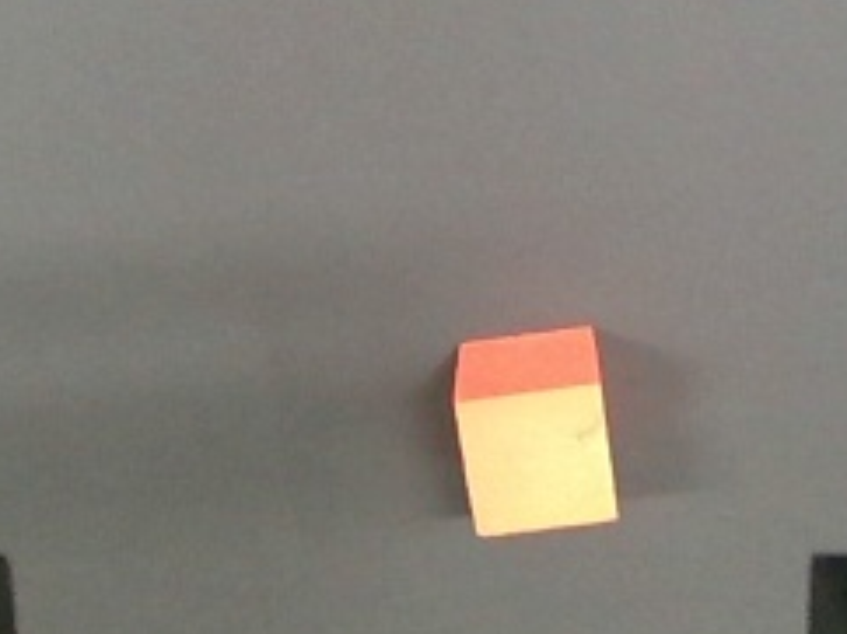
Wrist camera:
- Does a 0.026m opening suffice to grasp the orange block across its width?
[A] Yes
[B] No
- [B]
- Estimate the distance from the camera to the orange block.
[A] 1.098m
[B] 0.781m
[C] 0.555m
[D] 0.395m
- [C]
